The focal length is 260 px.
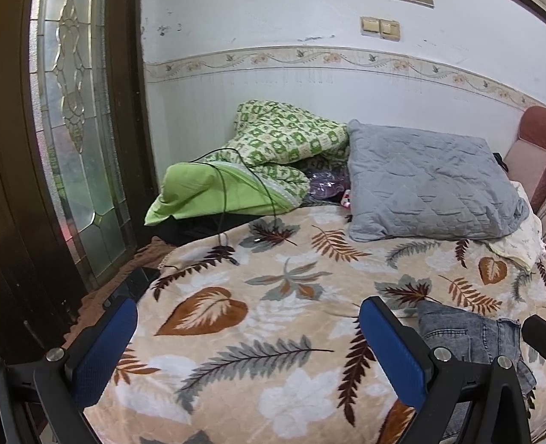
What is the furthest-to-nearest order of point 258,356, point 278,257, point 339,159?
point 339,159, point 278,257, point 258,356

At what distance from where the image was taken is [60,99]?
0.556 meters

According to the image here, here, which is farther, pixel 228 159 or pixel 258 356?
pixel 228 159

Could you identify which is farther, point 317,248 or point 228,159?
point 228,159

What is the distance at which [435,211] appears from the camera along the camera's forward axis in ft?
2.083

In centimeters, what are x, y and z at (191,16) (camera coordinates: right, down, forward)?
(-33.8, -93.3, 87.3)

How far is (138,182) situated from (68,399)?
1160mm

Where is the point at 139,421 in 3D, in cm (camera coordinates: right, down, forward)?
(-17.3, 27.2, 24.5)

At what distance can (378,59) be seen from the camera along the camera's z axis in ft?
2.868

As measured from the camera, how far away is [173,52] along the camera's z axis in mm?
962

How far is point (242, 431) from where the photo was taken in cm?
25.4

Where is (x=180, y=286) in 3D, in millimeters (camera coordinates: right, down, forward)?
(-180, 128, 485)

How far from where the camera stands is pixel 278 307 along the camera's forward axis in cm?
45.9

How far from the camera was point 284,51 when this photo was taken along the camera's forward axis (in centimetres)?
92.1

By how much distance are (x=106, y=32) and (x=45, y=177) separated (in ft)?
2.017

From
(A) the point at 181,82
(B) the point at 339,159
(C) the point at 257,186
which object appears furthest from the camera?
(A) the point at 181,82

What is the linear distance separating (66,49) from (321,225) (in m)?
1.005

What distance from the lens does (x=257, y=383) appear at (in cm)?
31.7

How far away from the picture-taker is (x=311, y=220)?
756 mm

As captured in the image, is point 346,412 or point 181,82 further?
point 181,82

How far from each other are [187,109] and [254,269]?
2.879ft

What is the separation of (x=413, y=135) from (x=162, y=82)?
1.085 m

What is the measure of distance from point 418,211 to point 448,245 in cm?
14.8
